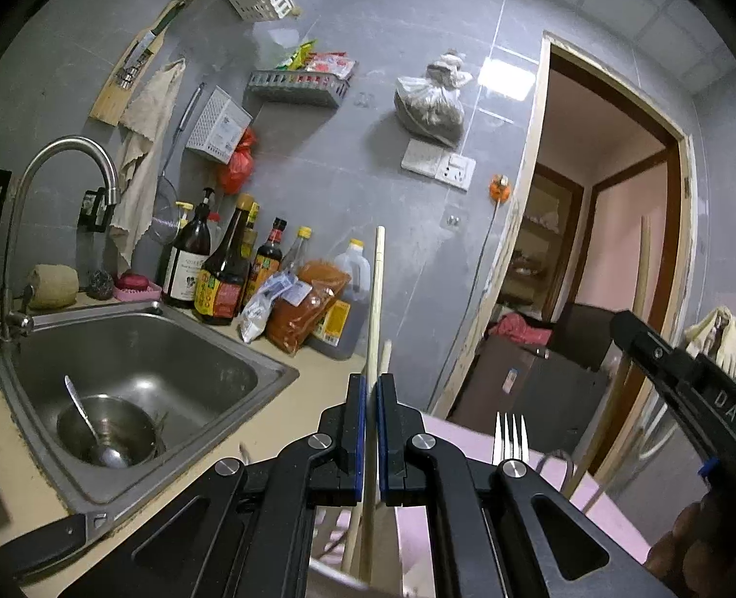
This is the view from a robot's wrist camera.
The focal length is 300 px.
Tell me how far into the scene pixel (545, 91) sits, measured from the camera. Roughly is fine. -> approx. 0.62 meters
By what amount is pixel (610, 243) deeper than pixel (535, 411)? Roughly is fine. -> approx. 0.29 meters
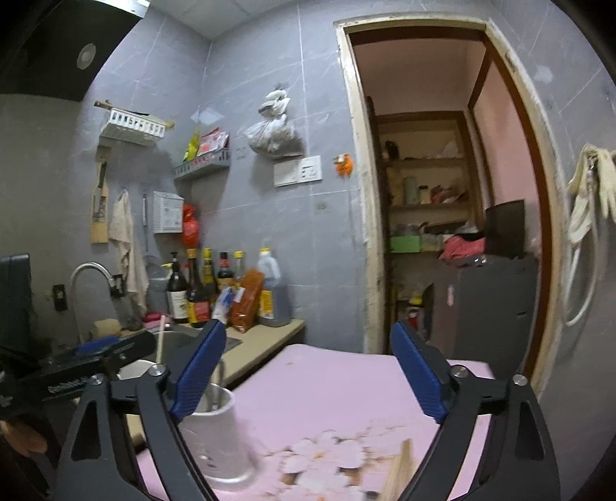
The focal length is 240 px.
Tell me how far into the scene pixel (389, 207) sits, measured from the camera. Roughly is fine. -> approx. 1.87 meters
